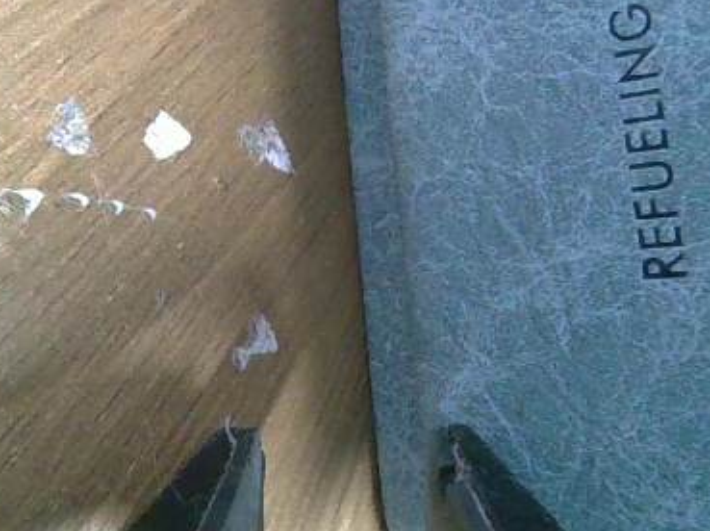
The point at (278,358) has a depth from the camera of 11 cm.
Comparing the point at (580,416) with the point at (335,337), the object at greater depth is the point at (335,337).
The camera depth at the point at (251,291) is 10 cm.
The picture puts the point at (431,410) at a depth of 11 cm.
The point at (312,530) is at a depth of 11 cm.
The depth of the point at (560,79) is 9 cm.
